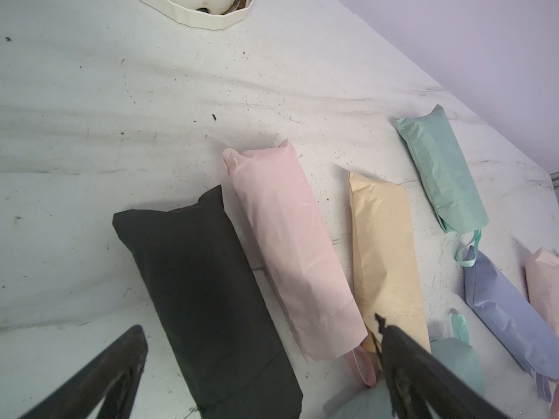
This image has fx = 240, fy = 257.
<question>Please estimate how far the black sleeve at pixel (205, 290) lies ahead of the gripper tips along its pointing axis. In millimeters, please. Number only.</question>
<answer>53</answer>
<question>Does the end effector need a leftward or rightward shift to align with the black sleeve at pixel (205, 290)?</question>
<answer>left</answer>
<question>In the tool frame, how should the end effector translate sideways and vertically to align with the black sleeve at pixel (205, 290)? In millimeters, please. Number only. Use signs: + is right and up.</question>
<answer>[-41, -28]</answer>
